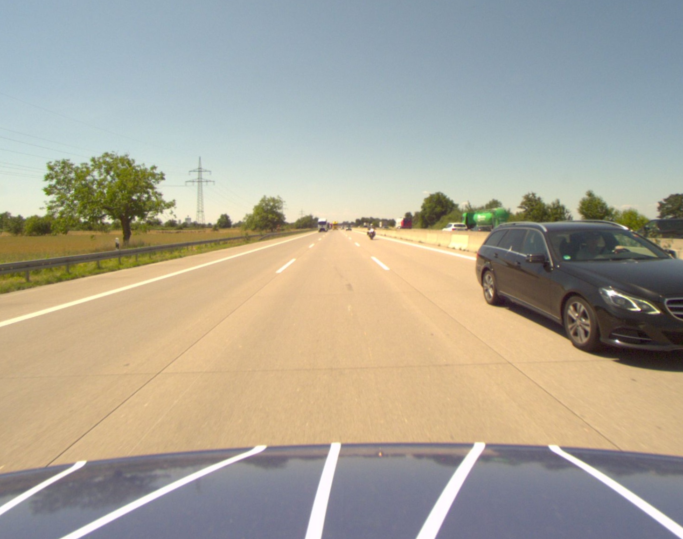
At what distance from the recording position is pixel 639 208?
146 ft

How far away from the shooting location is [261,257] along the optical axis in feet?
75.6

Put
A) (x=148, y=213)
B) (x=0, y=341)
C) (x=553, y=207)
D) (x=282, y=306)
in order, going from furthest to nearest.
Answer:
(x=553, y=207), (x=148, y=213), (x=282, y=306), (x=0, y=341)

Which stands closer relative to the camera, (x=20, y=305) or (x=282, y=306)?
(x=282, y=306)

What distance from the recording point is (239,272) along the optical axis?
1589 centimetres

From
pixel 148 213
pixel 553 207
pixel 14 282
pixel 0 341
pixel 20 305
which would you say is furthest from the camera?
pixel 553 207

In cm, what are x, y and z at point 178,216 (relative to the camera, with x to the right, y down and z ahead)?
(-1679, -552, 4340)

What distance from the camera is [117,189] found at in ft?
107

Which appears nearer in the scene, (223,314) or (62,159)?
(223,314)

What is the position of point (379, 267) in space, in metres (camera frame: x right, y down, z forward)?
(1.44, -0.12, 16.23)

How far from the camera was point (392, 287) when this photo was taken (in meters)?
11.0

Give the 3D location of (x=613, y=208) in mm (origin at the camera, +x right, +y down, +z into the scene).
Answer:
(31671, -7248, 49231)

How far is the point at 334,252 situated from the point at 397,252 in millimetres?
3819

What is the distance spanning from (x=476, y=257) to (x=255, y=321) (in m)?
4.63

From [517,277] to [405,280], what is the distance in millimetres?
4954

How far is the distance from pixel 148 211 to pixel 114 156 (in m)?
5.60

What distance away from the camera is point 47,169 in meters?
32.6

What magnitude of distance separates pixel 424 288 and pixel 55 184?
34421 millimetres

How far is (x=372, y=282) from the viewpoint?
12038 mm

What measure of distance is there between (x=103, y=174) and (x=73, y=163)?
12.4ft

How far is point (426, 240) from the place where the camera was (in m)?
32.8

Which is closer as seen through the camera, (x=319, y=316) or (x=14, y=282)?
(x=319, y=316)

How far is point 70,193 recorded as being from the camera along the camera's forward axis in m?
33.8
